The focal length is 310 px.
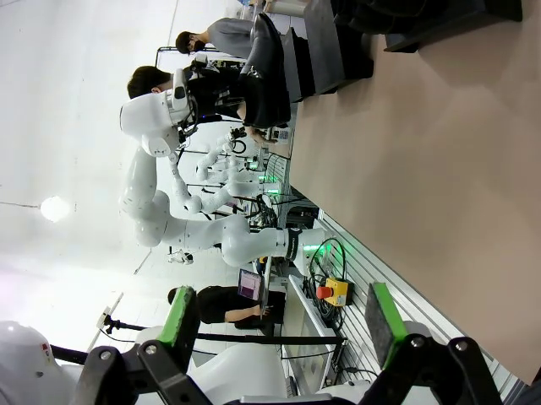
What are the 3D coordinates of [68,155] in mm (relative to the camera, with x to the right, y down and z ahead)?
(-3159, -820, 3986)

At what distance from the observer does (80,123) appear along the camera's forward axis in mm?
3932

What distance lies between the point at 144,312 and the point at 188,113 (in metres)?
3.506

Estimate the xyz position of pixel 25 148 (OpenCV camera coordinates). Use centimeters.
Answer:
(-392.0, -95.1, 370.0)

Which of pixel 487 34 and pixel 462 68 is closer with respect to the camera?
pixel 487 34

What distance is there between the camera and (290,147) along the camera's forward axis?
82.33 inches

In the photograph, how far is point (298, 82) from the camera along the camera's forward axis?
0.944m

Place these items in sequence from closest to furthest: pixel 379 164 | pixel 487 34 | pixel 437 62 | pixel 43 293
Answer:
1. pixel 487 34
2. pixel 437 62
3. pixel 379 164
4. pixel 43 293

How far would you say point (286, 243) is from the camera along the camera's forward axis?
113.7 cm

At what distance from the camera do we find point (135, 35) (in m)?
3.848

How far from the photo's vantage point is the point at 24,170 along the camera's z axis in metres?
3.765

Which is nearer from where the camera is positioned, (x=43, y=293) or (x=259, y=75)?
(x=259, y=75)

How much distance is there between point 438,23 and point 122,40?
491.9 centimetres

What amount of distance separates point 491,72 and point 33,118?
5.393m

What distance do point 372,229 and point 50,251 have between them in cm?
537.5

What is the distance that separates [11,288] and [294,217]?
13.317 ft

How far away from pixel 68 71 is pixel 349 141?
4.878 m

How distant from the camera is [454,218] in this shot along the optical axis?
0.328 metres

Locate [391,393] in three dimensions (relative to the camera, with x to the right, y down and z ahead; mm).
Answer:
(35, 54, 73)

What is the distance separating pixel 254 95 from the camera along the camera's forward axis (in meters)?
0.640

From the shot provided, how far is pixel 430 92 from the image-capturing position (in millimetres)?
382

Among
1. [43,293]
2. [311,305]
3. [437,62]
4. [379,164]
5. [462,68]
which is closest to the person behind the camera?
[462,68]

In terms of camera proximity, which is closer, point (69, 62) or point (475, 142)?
point (475, 142)
